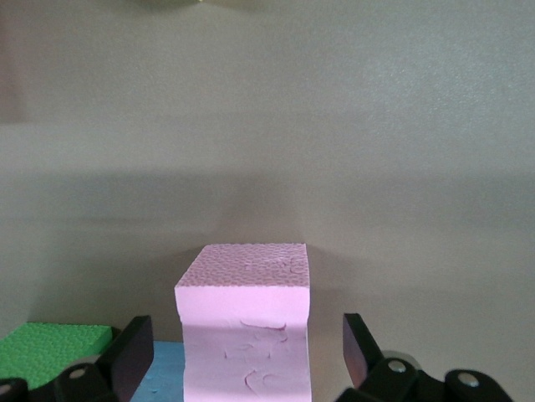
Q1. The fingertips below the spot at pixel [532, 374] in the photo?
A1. no

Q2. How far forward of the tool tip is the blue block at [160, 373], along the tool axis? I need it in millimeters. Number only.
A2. 14

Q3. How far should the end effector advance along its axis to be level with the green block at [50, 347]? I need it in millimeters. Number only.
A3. 22

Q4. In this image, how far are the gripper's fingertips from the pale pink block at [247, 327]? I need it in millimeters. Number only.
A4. 35

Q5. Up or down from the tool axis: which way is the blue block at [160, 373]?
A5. down

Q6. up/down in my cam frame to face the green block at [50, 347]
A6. down

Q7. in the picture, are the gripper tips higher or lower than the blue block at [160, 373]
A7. higher

